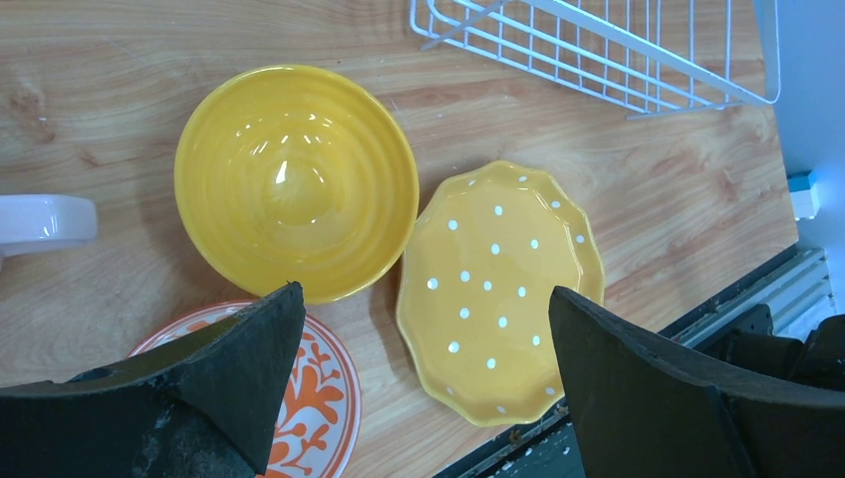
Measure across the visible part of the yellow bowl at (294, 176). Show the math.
Actual span ≈ 12.5 cm
Opposite edges: (174, 184), (418, 184)
Apparent span = 418 - 174 = 244 px
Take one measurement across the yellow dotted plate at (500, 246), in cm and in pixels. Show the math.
Actual span ≈ 19.2 cm
Opposite edges: (449, 405), (546, 173)
Apparent span = sqrt((546 - 449)^2 + (405 - 173)^2) = 251 px
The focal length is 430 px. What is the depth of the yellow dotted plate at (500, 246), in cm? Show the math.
Depth = focal length * actual span / apparent span = 430 * 19.2 / 251 = 32.9 cm
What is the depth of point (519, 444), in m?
0.347
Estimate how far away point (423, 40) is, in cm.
32.1
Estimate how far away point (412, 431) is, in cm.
29.9
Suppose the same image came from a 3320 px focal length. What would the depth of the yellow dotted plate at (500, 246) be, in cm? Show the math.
Depth = focal length * actual span / apparent span = 3320 * 19.2 / 251 = 254.0 cm
